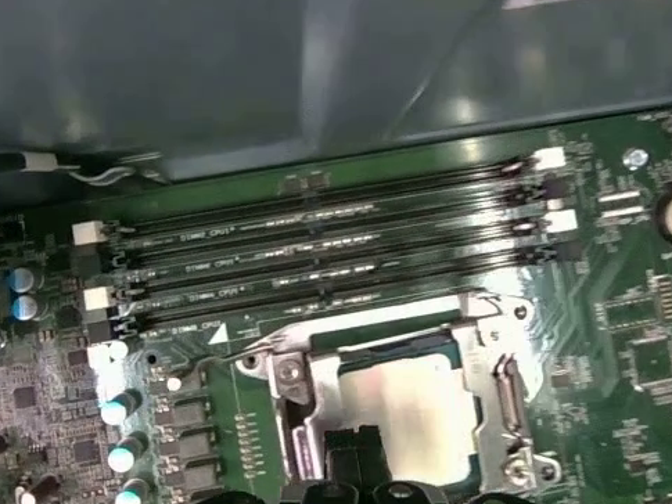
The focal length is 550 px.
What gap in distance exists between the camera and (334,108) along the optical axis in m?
0.137

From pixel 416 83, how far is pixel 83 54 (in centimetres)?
7.1

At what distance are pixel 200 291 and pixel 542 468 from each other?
0.434ft

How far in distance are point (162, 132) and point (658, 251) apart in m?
0.173

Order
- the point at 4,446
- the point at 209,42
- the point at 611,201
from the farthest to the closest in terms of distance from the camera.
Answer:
the point at 611,201
the point at 4,446
the point at 209,42

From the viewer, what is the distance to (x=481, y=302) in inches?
7.47

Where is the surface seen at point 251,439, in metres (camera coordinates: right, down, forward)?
(-0.028, 0.063, 0.184)

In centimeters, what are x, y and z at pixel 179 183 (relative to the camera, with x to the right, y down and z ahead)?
(-5.3, -2.3, 18.4)

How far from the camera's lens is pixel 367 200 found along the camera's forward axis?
0.188 m

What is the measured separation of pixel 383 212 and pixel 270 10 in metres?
0.113

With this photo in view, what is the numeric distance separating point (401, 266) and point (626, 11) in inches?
4.17

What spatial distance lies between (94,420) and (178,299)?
0.048m

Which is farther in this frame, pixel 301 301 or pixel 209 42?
pixel 301 301

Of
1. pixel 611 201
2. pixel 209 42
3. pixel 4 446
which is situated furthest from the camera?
pixel 611 201

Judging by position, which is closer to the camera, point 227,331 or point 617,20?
point 617,20

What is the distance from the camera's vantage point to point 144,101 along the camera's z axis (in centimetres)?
11.3

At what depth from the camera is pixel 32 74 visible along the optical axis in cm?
9.1

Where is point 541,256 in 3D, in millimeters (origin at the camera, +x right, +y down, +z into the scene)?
(67, 2, 181)

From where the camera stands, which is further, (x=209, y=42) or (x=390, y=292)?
(x=390, y=292)

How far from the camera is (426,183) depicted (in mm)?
189

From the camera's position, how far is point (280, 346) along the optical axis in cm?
18.4

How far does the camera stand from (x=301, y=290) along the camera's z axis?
0.186 m

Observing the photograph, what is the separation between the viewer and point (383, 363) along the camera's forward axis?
18.1 centimetres
